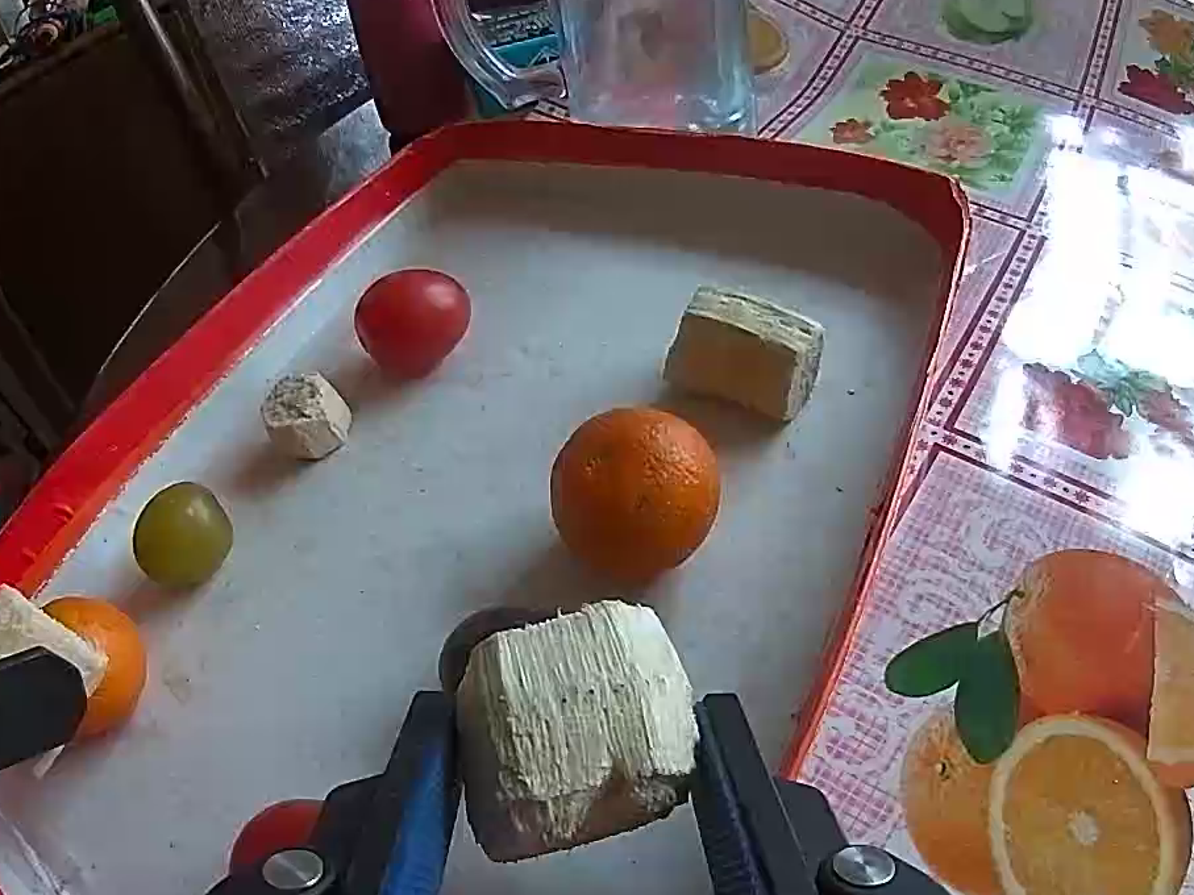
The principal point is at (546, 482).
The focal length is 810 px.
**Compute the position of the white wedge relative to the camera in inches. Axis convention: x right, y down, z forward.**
(0.0, 1.1, 3.9)

